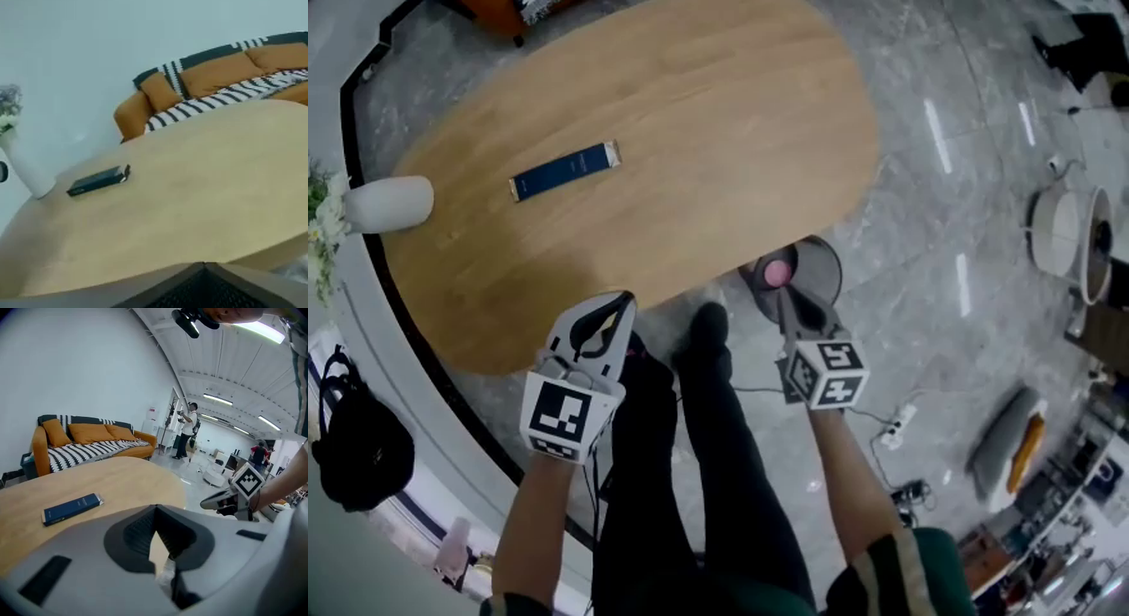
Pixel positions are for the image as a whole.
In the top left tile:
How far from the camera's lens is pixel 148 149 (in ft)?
1.579

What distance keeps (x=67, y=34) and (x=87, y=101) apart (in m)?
0.550

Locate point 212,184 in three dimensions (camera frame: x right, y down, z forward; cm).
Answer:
(8.6, 4.7, 25.3)

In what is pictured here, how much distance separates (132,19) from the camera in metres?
1.204

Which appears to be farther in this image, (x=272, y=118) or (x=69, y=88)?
(x=69, y=88)

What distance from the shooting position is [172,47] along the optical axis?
126.7 centimetres

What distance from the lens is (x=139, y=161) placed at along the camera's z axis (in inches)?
17.50

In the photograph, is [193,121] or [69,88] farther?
[69,88]

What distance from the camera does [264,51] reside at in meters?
1.002

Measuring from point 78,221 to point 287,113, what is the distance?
1.688 feet

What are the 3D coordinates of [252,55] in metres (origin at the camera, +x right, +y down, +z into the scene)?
(0.645, -0.725, 1.058)

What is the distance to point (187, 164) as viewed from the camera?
1.101 feet

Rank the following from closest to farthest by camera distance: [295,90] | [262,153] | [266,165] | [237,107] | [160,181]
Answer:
[266,165] → [262,153] → [160,181] → [237,107] → [295,90]

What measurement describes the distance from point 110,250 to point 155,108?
0.994 metres

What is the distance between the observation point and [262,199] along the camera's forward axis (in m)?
0.184

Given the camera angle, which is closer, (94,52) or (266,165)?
(266,165)

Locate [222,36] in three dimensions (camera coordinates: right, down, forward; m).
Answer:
(0.466, -0.915, 1.179)

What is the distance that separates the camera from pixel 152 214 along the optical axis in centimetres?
26.1

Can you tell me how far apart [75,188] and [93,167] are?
0.136m

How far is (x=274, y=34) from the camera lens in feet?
3.561

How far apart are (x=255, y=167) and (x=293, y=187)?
0.235 feet

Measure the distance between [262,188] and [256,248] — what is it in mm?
88

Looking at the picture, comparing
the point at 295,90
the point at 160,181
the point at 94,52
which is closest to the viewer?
the point at 160,181
